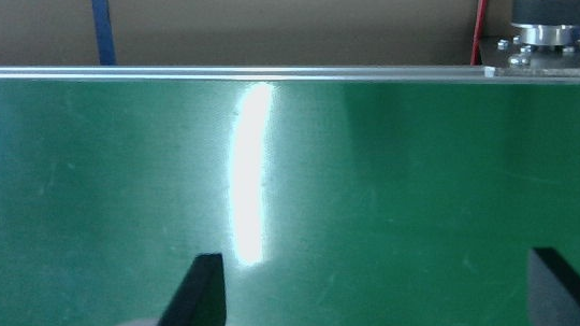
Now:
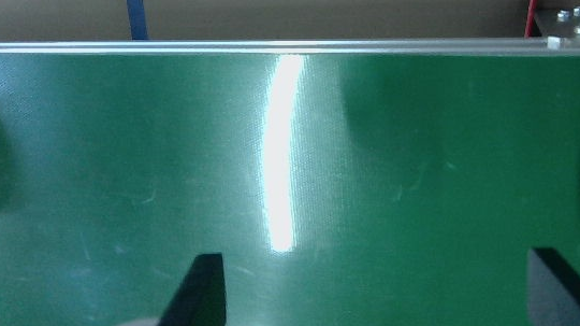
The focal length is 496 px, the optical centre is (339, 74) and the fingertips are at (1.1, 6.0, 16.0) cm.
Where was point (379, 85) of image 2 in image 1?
[345, 108]
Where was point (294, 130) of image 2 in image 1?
[267, 147]
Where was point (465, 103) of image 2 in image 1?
[417, 125]
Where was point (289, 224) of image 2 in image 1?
[264, 229]
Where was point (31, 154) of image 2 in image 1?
[4, 170]
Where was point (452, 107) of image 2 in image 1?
[407, 128]
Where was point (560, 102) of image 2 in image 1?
[498, 122]
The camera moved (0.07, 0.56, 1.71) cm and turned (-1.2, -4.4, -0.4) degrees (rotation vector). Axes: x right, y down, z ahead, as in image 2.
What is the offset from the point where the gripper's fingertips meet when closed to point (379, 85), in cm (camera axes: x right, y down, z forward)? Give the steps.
Match in image 1: (345, 108)
Lens distortion: small
With the camera's turn undone = (345, 108) rotated by (1.2, 4.4, 0.4) degrees = (383, 98)
Shift in y = 98 - 85 = 13 px
Pixels from centre = 98 - 74 = 24 px
Depth = (focal length * move down - pixels from centre * move ahead) / shift = (496 * 0.56 - 24 * 1.71) / 13 = (277.76 - 41.04) / 13 = 236.72 / 13 = 18.2 cm
Right of the camera = (x - centre x) * depth / focal length = (379 - 339) * 18.2 / 496 = 1.5 cm
Down from the camera = (y - centre y) * depth / focal length = (85 - 74) * 18.2 / 496 = 0.4 cm
Offset = (right, down, depth) - fingertips = (1.5, 0.4, 18.2) - (1.1, 6.0, 16.0) = (0.4, -5.6, 2.2) cm
Would closing now pinch that exact spot? no
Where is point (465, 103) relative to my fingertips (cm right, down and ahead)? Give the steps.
Match in image 1: (417, 125)
Lens distortion: small
With the camera's turn undone = (417, 125) rotated by (1.2, 4.4, 0.4) degrees = (456, 116)
Shift in y = 116 - 103 = 13 px
Pixels from centre = 116 - 74 = 42 px
Depth = (focal length * move down - pixels from centre * move ahead) / shift = (496 * 0.56 - 42 * 1.71) / 13 = (277.76 - 71.82) / 13 = 205.94 / 13 = 15.8 cm
Right of the camera = (x - centre x) * depth / focal length = (465 - 339) * 15.8 / 496 = 4.0 cm
Down from the camera = (y - centre y) * depth / focal length = (103 - 74) * 15.8 / 496 = 0.9 cm
Offset = (right, down, depth) - fingertips = (4.0, 0.9, 15.8) - (1.1, 6.0, 16.0) = (2.9, -5.1, -0.2) cm
Would closing now pinch that exact spot? no
